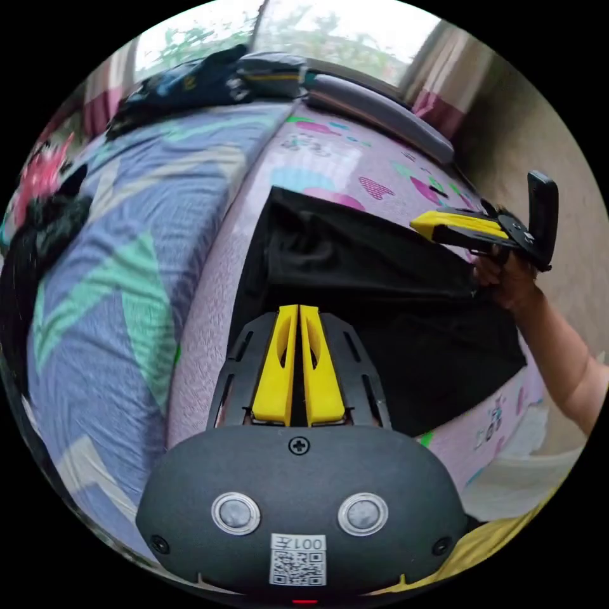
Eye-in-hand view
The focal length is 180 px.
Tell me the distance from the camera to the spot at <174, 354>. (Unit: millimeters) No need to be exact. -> 171 millimeters
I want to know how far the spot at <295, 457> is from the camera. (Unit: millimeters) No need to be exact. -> 43 millimeters
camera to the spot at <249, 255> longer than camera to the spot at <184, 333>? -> yes
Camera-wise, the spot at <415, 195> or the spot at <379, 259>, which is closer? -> the spot at <379, 259>
